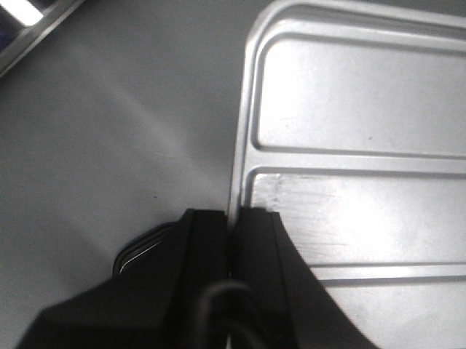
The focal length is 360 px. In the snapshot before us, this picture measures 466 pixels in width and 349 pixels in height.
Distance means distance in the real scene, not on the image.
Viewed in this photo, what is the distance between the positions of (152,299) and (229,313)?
0.061ft

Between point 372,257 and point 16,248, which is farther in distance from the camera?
point 16,248

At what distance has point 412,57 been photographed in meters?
0.139

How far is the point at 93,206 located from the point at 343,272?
0.925 m

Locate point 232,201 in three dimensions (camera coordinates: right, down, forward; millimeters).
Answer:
(3, 15, 128)

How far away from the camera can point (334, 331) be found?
64 millimetres

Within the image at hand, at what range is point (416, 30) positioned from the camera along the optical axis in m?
0.138

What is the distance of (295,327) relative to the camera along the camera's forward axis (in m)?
0.064

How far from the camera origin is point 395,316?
157mm

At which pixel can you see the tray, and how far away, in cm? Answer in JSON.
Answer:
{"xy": [349, 145], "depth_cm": 13.9}

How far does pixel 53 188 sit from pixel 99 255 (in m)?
0.216

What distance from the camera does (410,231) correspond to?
0.506ft

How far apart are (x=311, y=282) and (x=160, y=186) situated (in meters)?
0.941

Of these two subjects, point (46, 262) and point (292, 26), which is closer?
point (292, 26)

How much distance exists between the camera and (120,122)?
973 millimetres

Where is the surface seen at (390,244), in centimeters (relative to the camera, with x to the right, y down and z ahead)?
(7.0, 3.6, 15.3)

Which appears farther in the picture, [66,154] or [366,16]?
[66,154]

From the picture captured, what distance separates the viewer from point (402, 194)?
0.150 meters
